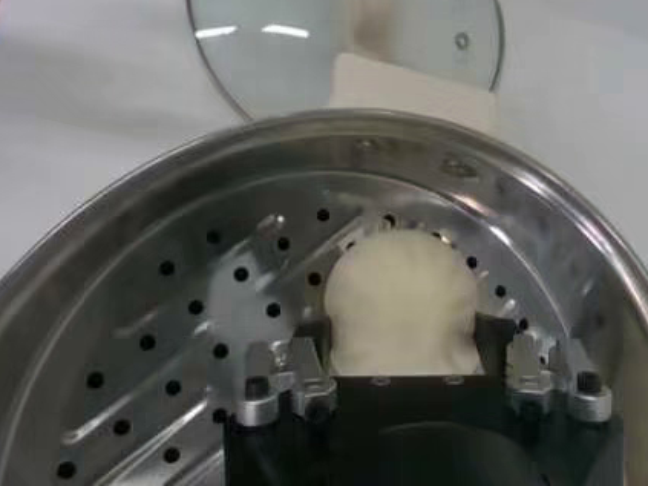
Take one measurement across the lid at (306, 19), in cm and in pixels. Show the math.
Physical size ≈ 28.2 cm
Opposite edges: (192, 19), (500, 19)
Apparent size = 500 - 192 = 308 px
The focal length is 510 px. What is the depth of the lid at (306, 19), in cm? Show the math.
Depth = focal length * physical size / apparent size = 510 * 28.2 / 308 = 46.7 cm
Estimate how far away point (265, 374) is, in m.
0.160
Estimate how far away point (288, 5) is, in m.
0.435
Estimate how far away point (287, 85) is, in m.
0.421
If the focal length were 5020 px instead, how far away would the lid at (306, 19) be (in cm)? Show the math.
Depth = focal length * physical size / apparent size = 5020 * 28.2 / 308 = 459.6 cm
